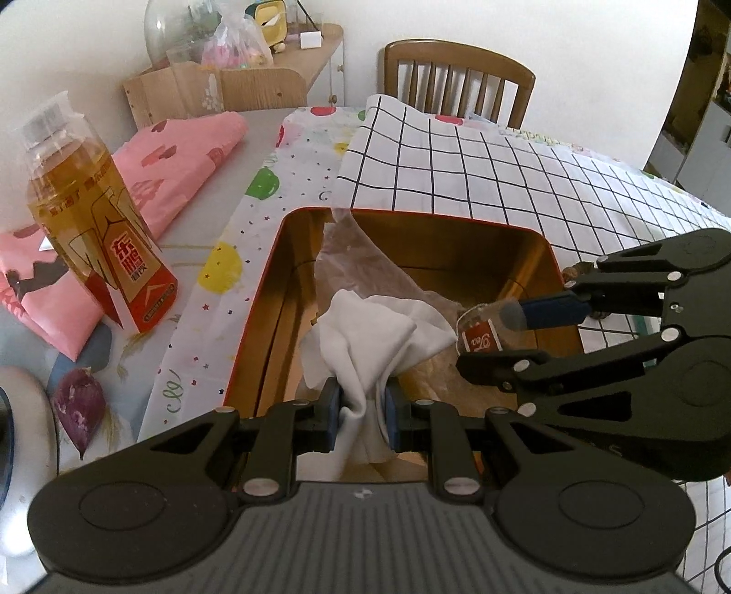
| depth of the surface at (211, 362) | 9 inches |
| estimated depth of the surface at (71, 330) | 9 inches |
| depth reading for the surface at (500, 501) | 2 inches |
